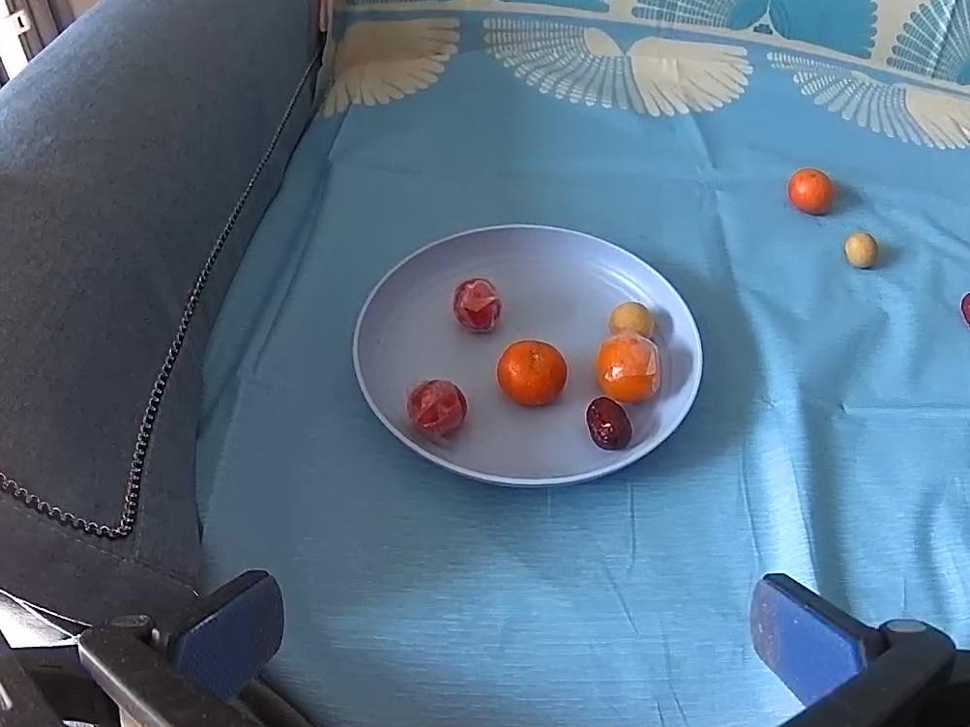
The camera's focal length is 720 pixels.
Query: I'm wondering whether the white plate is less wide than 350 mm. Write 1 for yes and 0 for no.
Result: 1
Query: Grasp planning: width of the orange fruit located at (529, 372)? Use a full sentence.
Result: A grasp on the orange fruit located at (529, 372) requires a jaw opening of about 39 mm.
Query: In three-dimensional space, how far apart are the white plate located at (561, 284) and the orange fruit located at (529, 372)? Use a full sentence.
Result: The 3D distance between the white plate located at (561, 284) and the orange fruit located at (529, 372) comes to 91 mm.
